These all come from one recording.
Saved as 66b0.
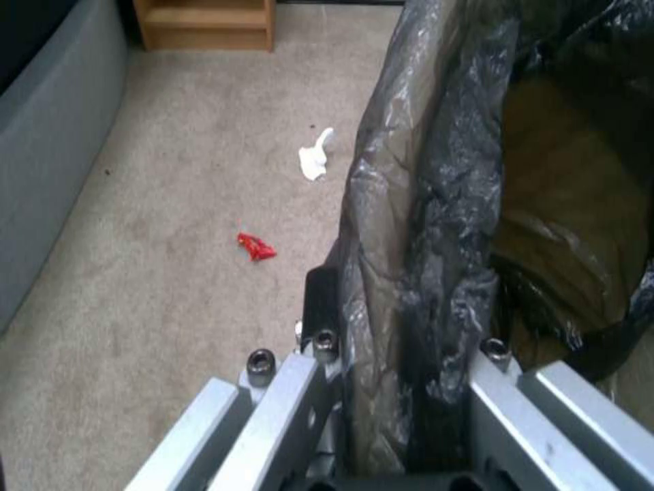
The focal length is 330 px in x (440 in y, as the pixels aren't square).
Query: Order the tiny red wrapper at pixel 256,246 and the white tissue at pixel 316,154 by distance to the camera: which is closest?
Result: The tiny red wrapper
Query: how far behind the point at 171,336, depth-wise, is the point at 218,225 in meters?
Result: 0.133 m
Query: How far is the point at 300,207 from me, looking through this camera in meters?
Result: 0.754 m
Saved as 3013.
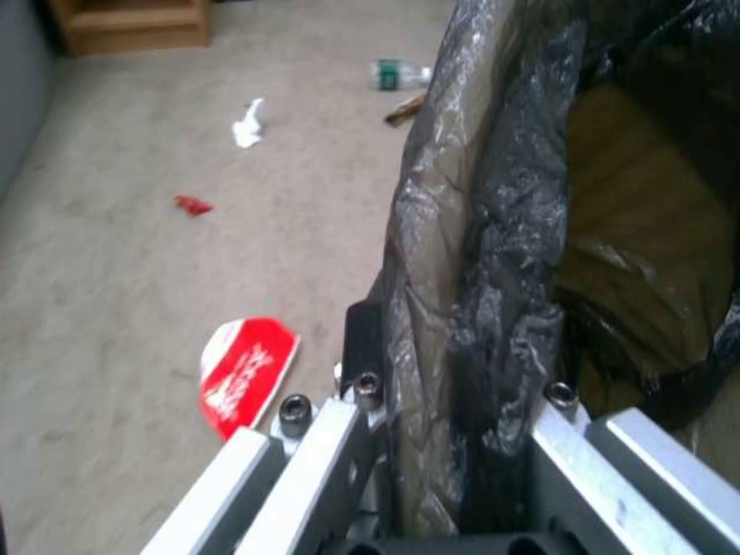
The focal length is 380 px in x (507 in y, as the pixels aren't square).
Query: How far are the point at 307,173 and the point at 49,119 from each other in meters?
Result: 0.731 m
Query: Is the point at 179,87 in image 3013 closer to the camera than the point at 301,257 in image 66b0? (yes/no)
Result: No
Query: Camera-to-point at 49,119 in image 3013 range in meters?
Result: 1.003 m
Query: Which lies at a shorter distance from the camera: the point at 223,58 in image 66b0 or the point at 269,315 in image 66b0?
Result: The point at 269,315 in image 66b0
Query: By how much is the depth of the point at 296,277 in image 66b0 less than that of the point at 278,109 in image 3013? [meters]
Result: 0.388 m
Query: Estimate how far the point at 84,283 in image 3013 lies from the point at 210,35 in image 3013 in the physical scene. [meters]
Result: 0.860 m
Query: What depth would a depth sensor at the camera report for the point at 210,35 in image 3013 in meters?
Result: 1.300 m
